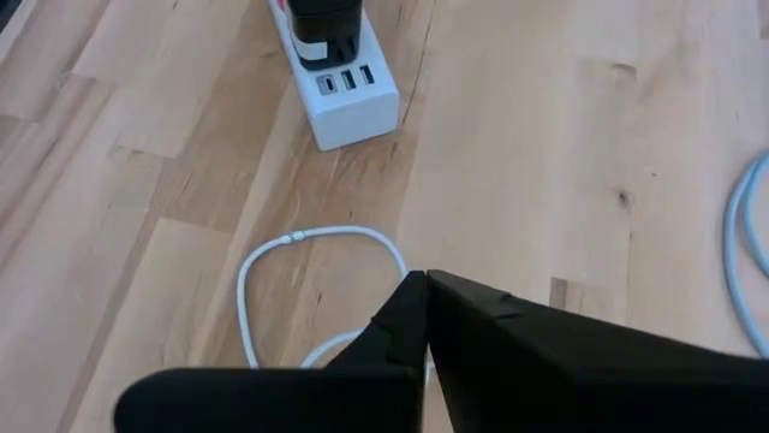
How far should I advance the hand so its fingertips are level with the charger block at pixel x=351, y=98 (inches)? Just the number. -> 4.5
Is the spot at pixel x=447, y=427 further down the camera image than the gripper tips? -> yes
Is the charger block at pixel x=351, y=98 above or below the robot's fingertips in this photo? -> above
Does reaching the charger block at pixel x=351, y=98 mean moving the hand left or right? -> left
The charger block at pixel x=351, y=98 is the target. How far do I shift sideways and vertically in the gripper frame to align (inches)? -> left 1.1, up 1.7
